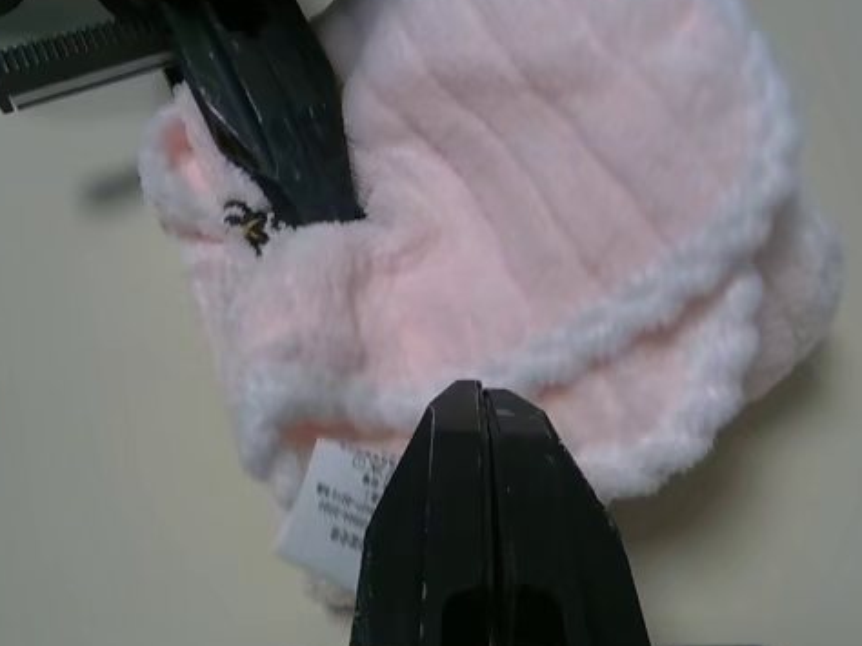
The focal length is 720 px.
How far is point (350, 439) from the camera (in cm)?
13.6
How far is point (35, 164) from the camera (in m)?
0.229
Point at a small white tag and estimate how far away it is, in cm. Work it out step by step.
Position in the image: (328, 515)
Edges: (313, 572), (355, 446)
Span in pixels = sqrt((355 - 313)^2 + (572 - 446)^2) = 133 px
Actual span: about 2.3 cm
Distance from the camera = focal length * actual span / span in pixels = 720 * 2.3 / 133 = 12.5 cm
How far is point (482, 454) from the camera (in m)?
0.100
